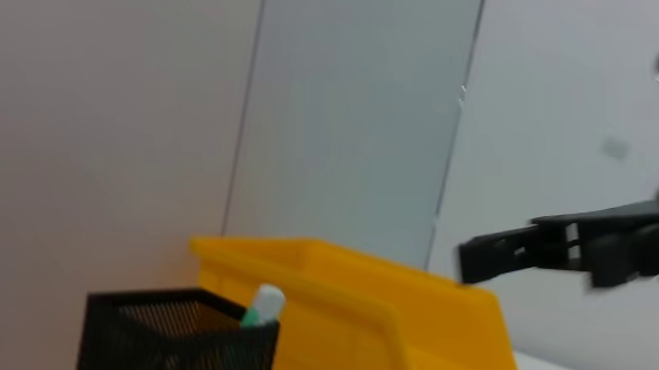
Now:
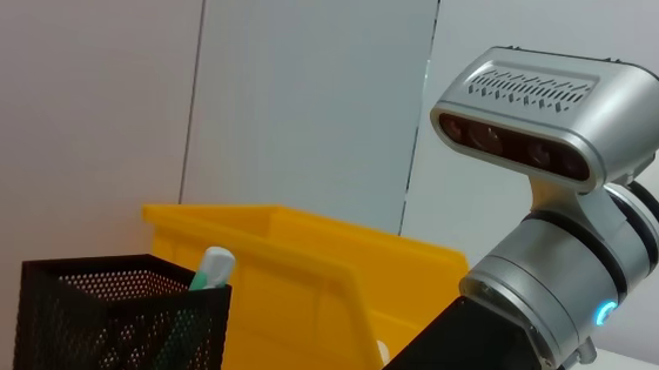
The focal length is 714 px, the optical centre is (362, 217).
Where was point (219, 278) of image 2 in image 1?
[269, 315]
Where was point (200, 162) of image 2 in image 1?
[244, 196]
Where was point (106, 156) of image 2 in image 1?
[159, 189]
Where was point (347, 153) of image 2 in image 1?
[381, 188]
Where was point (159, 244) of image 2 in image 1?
[205, 276]
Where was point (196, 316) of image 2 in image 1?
[246, 350]
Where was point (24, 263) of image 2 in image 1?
[89, 295]
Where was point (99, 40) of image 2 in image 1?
[159, 81]
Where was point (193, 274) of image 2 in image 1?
[244, 309]
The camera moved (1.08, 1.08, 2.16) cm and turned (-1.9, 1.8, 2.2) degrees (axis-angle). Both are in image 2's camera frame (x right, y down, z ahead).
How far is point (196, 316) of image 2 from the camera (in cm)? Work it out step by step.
Match in image 1: (246, 350)
Lens distortion: small
With the camera's turn undone = (246, 350) rotated by (1.9, -1.8, -2.2) degrees = (228, 331)
Disparity in x = 228 - 196 = 32 px
Pixels from centre = 228 - 362 = -134 px
Depth = (focal length × move right - pixels from centre × move ahead) / disparity = (714 × 1.08 - (-134) × 2.16) / 32 = (771.12 - (-289.44)) / 32 = 1060.56 / 32 = 33.1 cm
